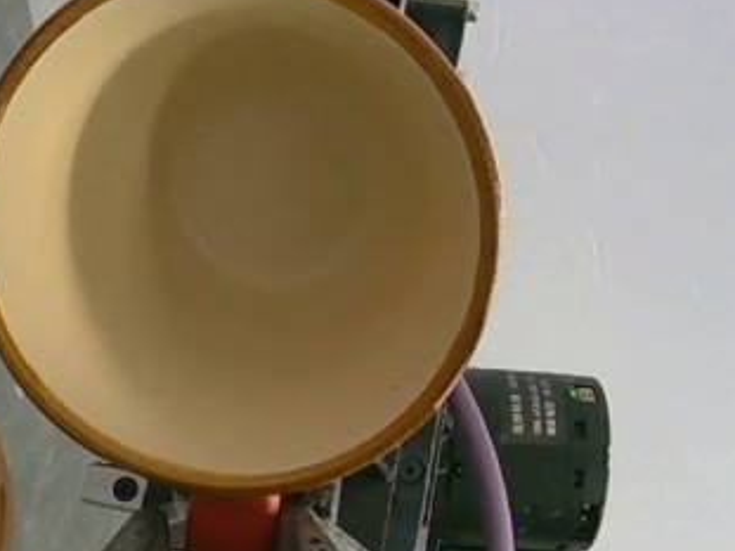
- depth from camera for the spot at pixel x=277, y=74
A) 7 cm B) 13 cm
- B
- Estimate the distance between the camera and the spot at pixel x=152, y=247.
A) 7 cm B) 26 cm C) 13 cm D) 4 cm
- C
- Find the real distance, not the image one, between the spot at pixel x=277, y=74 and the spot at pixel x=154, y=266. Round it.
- 3 cm
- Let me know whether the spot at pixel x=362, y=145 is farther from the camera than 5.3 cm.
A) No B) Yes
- B
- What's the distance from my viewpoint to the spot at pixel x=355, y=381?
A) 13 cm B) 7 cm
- A
